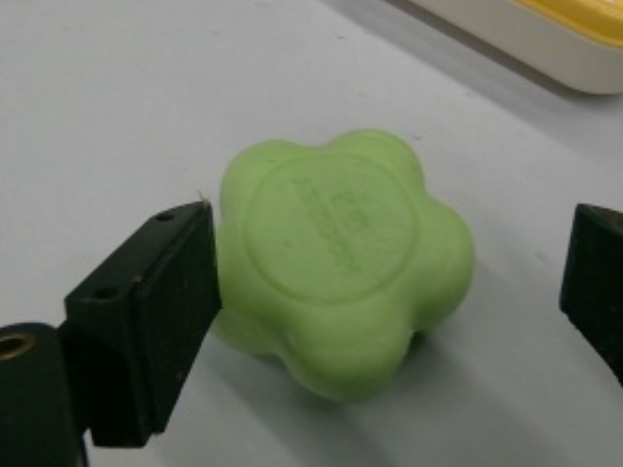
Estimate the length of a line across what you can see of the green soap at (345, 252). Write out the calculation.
True size ≈ 6.3 cm
Opposite edges: (338, 399), (351, 134)
Size in the image = √((351 − 338)² + (399 − 134)²) = 265 px
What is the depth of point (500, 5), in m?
0.16
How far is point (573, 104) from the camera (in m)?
0.17
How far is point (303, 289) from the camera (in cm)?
10.2
